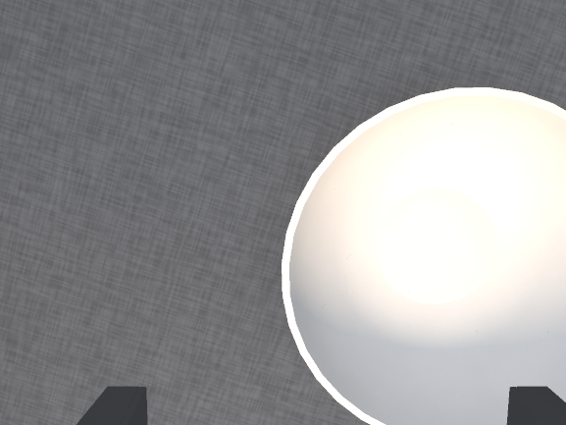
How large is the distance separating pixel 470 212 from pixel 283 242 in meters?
0.090

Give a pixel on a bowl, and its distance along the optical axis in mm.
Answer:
(466,263), 284 mm

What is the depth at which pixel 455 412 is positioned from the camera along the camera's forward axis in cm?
25.6

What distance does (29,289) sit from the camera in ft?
0.977

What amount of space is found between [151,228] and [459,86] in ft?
0.527

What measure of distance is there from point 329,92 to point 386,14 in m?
0.044

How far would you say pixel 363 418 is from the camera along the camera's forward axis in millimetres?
240

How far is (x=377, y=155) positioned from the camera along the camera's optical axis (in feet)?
0.857

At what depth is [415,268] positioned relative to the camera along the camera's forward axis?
0.285 meters

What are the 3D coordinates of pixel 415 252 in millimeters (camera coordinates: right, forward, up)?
(63, 284, -19)

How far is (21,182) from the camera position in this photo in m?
0.290

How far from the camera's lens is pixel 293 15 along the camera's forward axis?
0.896ft

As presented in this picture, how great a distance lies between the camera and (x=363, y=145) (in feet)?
0.814

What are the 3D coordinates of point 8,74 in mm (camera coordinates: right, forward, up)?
(-129, 282, 65)

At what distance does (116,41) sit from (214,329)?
0.476 feet
